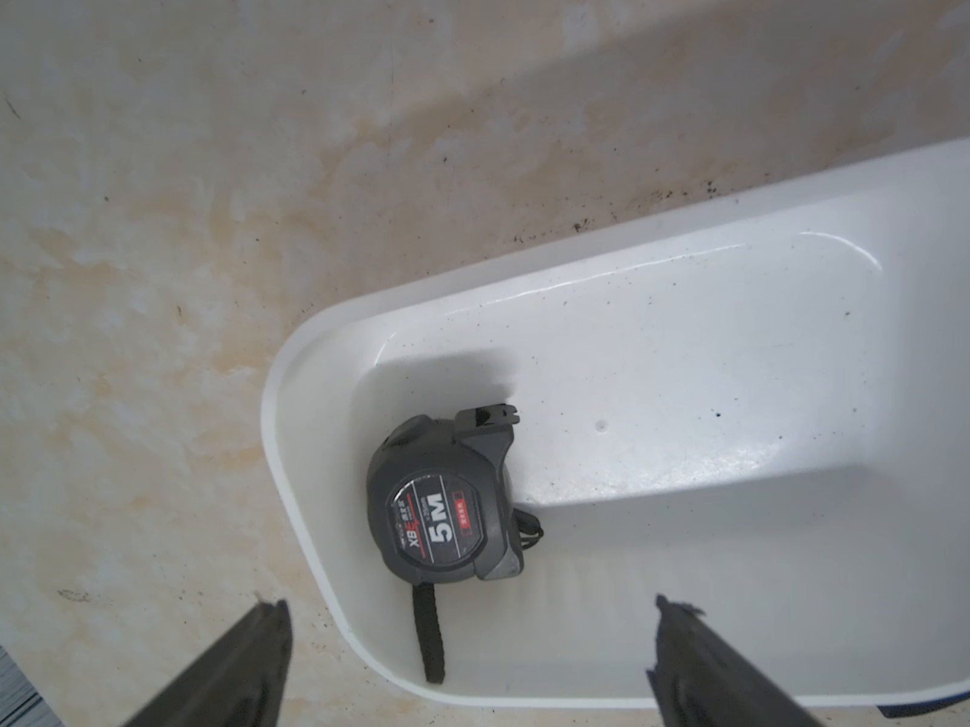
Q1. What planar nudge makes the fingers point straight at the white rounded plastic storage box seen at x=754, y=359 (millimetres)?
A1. right by 122 mm, up by 22 mm

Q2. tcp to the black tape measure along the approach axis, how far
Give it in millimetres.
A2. 64 mm

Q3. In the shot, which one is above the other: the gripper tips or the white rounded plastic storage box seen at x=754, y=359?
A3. the white rounded plastic storage box seen at x=754, y=359

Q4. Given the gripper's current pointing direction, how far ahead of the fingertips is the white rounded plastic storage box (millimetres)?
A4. 90 mm

